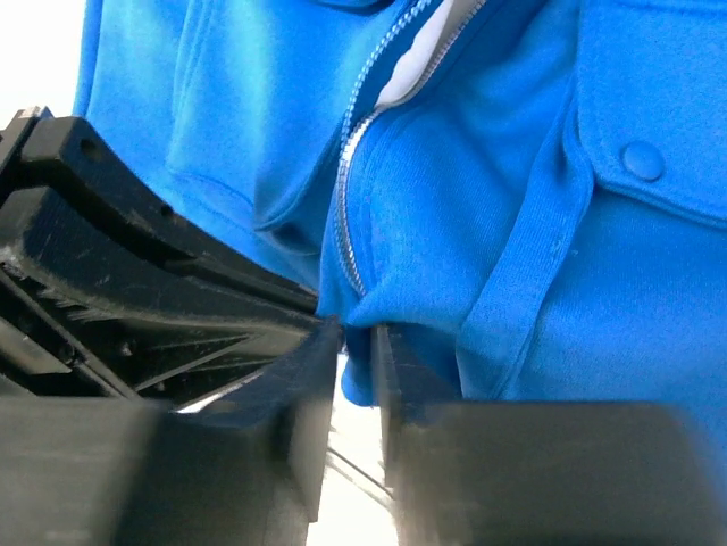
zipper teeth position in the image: x=343, y=230
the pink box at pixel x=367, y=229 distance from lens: Not in frame.
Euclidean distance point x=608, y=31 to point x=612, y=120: 0.031 m.
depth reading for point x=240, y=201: 0.253 m.
